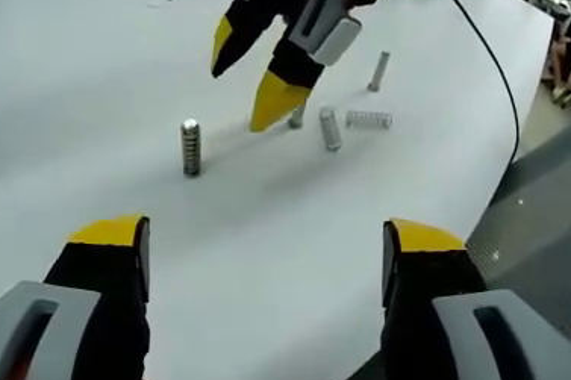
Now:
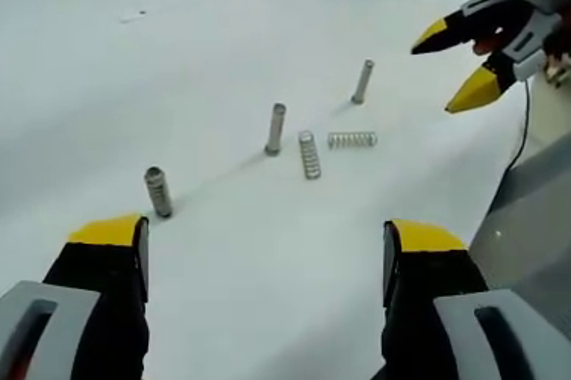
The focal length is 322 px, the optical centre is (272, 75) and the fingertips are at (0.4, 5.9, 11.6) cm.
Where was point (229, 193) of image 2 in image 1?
[253, 158]
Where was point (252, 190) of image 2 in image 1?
[273, 160]
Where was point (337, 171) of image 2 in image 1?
[355, 146]
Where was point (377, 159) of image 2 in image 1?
[392, 139]
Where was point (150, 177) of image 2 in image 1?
[187, 128]
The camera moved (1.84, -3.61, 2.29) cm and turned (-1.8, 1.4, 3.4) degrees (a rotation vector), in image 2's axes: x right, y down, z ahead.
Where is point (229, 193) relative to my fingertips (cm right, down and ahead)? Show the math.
Same point in image 1: (253, 158)
Lens distortion: too large to triangulate
Depth ≈ 27.2 cm
Right of the camera ≈ -3.8 cm
Down from the camera ≈ 10.4 cm
From the fingertips = (right, down, depth) - fingertips = (-3.8, 10.4, 27.2) - (0.4, 5.9, 11.6) = (-4.2, 4.5, 15.6) cm
If I closed now, would that point be between the fingertips? no
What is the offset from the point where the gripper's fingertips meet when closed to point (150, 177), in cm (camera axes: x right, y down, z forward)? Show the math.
Same point in image 1: (187, 128)
Lens distortion: too large to triangulate
Depth ≈ 21.1 cm
Right of the camera ≈ -8.7 cm
Down from the camera ≈ 7.3 cm
From the fingertips = (right, down, depth) - fingertips = (-8.7, 7.3, 21.1) - (0.4, 5.9, 11.6) = (-9.1, 1.4, 9.5) cm
If I closed now, would that point be between the fingertips? no
